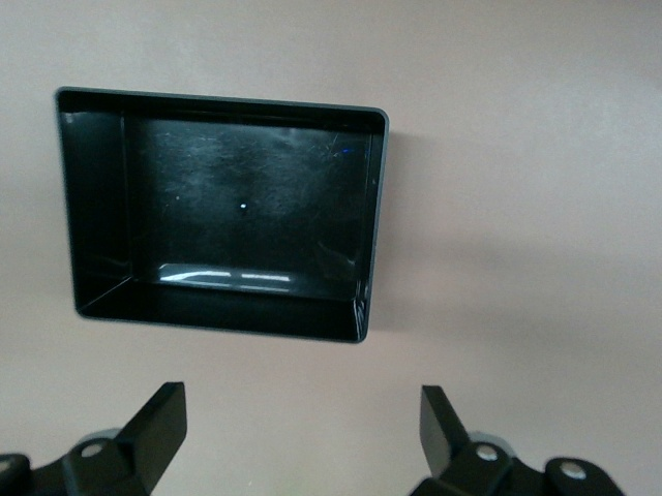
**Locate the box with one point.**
<243, 227>

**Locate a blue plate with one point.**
Not in frame.

